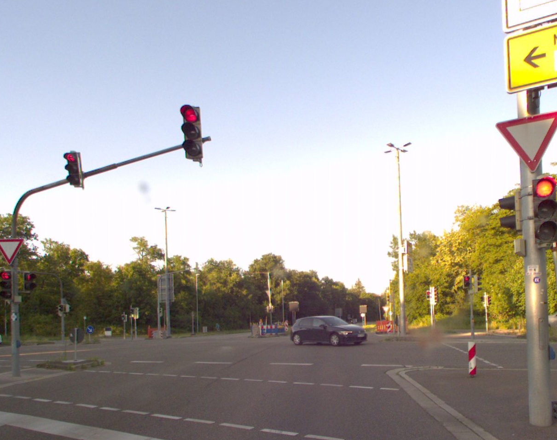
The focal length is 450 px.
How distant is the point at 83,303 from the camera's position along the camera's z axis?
224 feet

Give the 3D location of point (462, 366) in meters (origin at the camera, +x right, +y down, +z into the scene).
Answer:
(4.96, 3.85, 11.13)

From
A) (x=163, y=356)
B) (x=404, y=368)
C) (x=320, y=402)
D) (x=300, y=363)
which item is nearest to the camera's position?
(x=320, y=402)

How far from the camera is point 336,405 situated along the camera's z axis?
7073mm

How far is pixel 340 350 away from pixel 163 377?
8085 mm

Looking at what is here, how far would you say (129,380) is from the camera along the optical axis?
11.1m

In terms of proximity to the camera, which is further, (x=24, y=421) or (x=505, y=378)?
(x=505, y=378)

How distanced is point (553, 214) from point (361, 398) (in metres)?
4.32

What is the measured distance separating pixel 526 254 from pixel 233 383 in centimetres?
682

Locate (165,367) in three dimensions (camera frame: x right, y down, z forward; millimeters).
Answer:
(-3660, 4720, 14185)

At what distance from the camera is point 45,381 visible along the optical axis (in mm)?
11925

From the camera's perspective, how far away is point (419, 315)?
56.9 metres

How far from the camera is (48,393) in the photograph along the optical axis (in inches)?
374

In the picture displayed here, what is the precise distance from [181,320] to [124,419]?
238 ft

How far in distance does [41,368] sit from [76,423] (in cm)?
1039

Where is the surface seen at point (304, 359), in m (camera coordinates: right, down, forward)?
(0.87, 4.71, 14.74)

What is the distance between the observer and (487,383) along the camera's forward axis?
8317 millimetres

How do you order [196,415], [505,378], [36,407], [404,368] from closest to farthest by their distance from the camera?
[196,415]
[36,407]
[505,378]
[404,368]

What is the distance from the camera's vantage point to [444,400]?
709 cm

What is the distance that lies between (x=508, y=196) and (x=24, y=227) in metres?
84.2

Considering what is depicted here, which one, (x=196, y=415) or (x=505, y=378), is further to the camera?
(x=505, y=378)

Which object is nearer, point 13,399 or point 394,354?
point 13,399

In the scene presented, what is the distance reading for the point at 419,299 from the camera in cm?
5819
